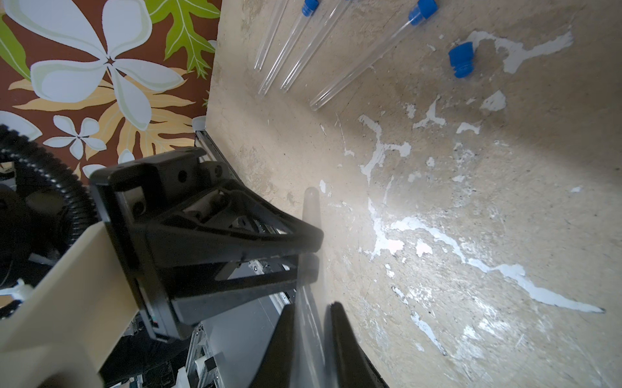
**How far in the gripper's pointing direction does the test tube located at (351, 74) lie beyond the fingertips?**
About 0.225 meters.

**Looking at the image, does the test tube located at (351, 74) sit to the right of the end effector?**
Yes

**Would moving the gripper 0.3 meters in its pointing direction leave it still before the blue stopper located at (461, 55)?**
No

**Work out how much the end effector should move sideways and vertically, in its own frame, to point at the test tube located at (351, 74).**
0.046 meters right, then 0.090 meters up.

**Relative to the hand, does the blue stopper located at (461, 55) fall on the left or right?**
Right!

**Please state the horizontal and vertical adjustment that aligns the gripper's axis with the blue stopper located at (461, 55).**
0.116 meters right, then 0.102 meters up.

